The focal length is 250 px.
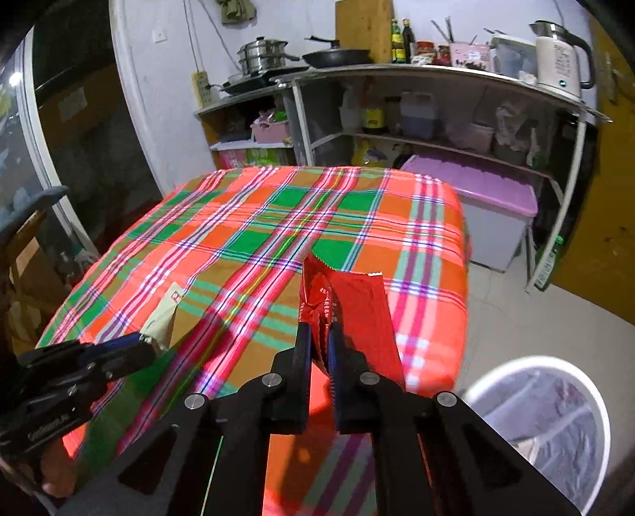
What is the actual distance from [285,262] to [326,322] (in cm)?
15.4

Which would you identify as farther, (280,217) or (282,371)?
(280,217)

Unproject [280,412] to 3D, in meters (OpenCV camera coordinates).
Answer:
(-0.011, 0.047, 0.065)

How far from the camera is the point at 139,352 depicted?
12.2 cm

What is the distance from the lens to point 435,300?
0.637ft

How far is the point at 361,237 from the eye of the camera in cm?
27.3

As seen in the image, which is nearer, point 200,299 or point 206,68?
point 200,299

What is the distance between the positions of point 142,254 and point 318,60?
94.8 centimetres

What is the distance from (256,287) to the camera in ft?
0.788

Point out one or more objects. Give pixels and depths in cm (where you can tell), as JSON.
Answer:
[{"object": "red foil wrapper", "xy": [350, 308]}, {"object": "white bin", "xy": [540, 425]}, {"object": "packet", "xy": [162, 318], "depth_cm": 14.4}]

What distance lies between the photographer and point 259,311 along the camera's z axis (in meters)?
0.216

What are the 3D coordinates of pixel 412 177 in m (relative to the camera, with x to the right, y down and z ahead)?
(0.148, -0.126, 0.355)

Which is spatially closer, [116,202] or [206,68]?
[206,68]

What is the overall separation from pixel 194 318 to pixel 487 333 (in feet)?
2.699

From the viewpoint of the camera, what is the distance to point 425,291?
20.2 centimetres

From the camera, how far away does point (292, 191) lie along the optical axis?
382 millimetres

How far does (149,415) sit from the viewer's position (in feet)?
0.470

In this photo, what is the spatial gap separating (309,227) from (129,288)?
0.869 ft
